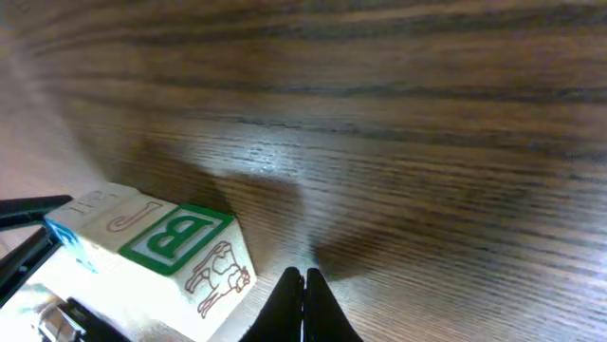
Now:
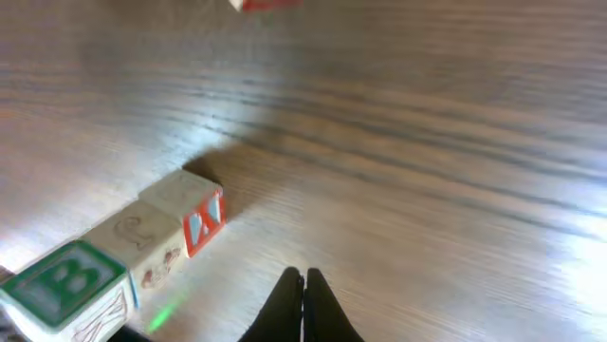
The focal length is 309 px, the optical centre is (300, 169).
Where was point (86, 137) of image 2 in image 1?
[14, 133]
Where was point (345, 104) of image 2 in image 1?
[129, 17]
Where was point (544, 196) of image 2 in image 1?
[356, 80]
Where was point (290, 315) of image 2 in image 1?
on the gripper
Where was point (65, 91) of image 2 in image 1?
out of view
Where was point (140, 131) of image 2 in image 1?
[35, 114]
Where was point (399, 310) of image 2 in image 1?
hidden
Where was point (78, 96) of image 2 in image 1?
out of view
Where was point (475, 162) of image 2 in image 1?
[263, 52]
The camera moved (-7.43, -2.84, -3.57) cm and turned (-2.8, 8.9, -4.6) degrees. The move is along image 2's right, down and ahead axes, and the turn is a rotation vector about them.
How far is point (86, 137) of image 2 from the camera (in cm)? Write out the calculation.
Match in image 1: (14, 133)
Lens distortion: small
With the camera's turn undone = (14, 133) rotated by (2.8, -8.9, 4.6) degrees = (-89, 80)
Disparity in x = -89 - 86 = -175 px
Pixels from centre = -89 - 300 = -389 px
Depth = (focal length · move right - pixels from centre · move ahead) / disparity = (309 · (-7.43) - (-389) · (-3.57)) / (-175) = (-2295.87 - 1388.73) / (-175) = -3684.6 / (-175) = 21.1 cm
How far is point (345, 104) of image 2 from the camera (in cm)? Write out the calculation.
Match in image 1: (129, 17)
Lens distortion: small
With the camera's turn undone = (129, 17) rotated by (2.8, -8.9, 4.6) degrees = (69, -37)
Disparity in x = 69 - 345 = -276 px
Pixels from centre = 69 - 300 = -231 px
Depth = (focal length · move right - pixels from centre · move ahead) / disparity = (309 · (-7.43) - (-231) · (-3.57)) / (-276) = (-2295.87 - 824.67) / (-276) = -3120.54 / (-276) = 11.3 cm
